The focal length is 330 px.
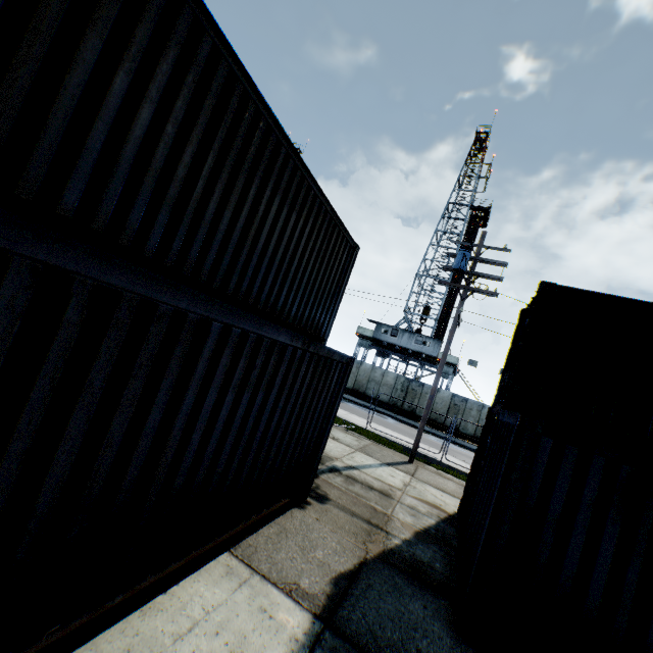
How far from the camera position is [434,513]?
827cm

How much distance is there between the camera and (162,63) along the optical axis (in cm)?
337

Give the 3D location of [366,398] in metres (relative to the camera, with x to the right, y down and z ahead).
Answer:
(3.76, 6.72, 30.50)

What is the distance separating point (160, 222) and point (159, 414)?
2.30 m

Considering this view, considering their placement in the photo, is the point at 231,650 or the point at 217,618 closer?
the point at 231,650

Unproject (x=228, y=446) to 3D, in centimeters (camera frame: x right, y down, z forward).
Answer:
(-114, 139, 377)

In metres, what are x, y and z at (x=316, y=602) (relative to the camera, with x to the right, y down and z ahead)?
(-0.12, 3.36, 3.98)

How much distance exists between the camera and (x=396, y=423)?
2416 centimetres

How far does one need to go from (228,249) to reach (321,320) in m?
3.95

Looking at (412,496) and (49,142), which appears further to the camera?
(412,496)

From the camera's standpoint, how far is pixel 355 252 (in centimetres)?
902

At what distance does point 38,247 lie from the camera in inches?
67.7

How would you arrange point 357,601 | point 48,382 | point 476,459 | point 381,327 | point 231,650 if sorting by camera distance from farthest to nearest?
point 381,327
point 476,459
point 357,601
point 231,650
point 48,382

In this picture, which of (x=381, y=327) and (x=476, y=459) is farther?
(x=381, y=327)

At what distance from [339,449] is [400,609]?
22.2 ft

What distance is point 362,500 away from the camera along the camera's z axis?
7.52m

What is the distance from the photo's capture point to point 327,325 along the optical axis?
8.76m

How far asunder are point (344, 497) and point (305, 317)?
13.6ft

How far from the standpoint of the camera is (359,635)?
3.72 meters

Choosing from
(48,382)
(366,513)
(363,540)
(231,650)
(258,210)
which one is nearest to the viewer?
(48,382)

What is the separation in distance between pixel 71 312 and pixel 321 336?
6906 millimetres

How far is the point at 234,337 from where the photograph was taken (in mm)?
3334

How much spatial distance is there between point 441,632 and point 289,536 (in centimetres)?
235
